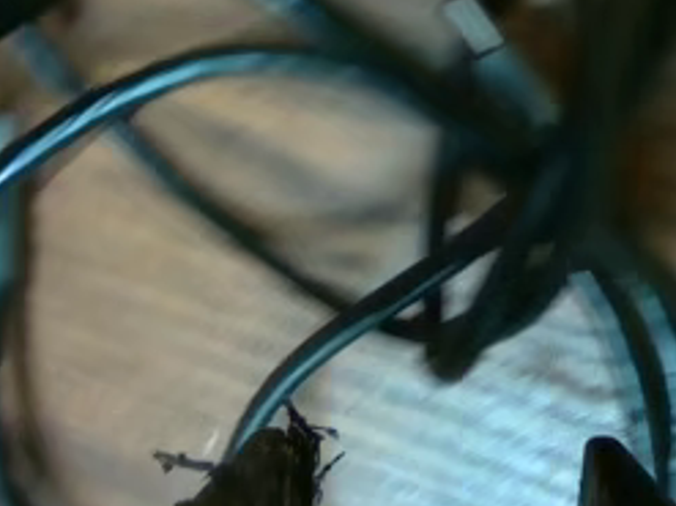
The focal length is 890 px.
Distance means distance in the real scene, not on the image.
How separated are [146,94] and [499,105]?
0.183 ft

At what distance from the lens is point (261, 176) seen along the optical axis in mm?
139

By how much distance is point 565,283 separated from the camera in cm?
12.5

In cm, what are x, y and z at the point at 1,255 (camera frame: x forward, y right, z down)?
(16.2, -5.7, 0.0)

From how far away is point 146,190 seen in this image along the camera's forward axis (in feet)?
0.485

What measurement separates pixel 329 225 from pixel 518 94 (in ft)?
0.120

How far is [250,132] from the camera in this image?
0.137 m

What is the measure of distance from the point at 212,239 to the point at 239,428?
33mm

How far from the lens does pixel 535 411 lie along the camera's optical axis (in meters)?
0.136

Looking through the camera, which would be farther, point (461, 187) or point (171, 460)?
point (171, 460)

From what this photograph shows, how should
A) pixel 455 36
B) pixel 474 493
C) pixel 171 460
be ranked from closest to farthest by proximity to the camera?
pixel 455 36, pixel 474 493, pixel 171 460

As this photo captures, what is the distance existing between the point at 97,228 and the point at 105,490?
2.02 inches

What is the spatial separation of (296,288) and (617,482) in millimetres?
73

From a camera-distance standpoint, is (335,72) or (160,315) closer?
(335,72)

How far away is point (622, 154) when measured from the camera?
117 mm

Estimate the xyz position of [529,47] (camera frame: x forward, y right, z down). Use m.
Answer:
(0.117, 0.026, -0.028)

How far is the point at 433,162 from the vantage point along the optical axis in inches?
5.03

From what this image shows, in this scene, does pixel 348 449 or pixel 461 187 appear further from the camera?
pixel 348 449

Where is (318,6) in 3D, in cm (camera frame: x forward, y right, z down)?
(12.6, -0.3, -3.5)

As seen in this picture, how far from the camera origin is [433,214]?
13.0 cm

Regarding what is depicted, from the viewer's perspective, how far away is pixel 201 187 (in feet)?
0.472

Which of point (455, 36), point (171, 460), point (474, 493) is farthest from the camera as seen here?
point (171, 460)

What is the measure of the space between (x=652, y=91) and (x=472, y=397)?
0.055m
